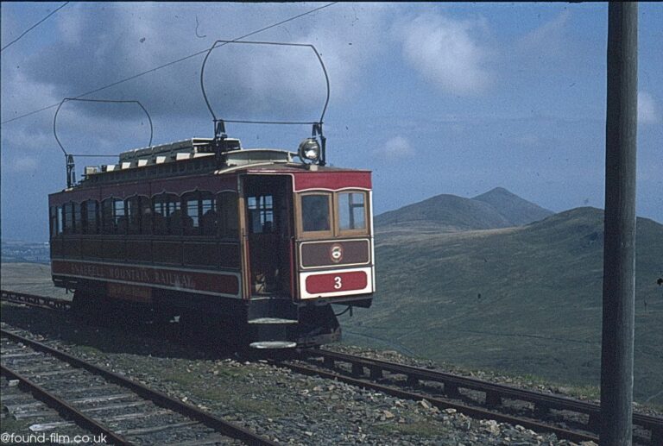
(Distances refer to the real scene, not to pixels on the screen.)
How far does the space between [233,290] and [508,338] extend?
26.4ft

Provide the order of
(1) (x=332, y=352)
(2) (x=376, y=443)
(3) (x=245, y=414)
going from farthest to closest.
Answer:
(1) (x=332, y=352) > (3) (x=245, y=414) > (2) (x=376, y=443)

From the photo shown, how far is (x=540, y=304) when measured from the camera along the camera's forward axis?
75.4 ft

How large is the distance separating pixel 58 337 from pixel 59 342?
0.87m

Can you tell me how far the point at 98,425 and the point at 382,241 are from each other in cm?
2762

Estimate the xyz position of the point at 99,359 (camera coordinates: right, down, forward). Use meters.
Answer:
(-4.29, 2.52, 15.32)

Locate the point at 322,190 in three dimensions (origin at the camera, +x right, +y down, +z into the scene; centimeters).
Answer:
(-16, -58, 1473)

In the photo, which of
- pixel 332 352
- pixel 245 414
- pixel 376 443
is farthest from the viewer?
pixel 332 352

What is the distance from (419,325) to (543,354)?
19.1 feet

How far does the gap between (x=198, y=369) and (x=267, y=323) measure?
1.37 metres

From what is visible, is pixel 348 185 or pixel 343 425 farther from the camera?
pixel 348 185

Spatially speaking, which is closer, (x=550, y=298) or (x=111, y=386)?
(x=111, y=386)

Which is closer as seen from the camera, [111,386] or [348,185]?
[111,386]

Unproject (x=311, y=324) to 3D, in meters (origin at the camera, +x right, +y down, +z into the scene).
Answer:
(-0.37, 1.88, 15.24)

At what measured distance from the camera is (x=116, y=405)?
11156mm

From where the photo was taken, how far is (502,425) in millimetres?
9555

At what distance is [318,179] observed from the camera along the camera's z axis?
14.7 metres

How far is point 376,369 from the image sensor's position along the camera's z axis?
13.0 m

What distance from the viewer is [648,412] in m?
10.6

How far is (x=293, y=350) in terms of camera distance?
15.4 meters

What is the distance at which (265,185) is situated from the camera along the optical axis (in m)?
15.1

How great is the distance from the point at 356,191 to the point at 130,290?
261 inches

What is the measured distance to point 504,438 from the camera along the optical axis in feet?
29.6
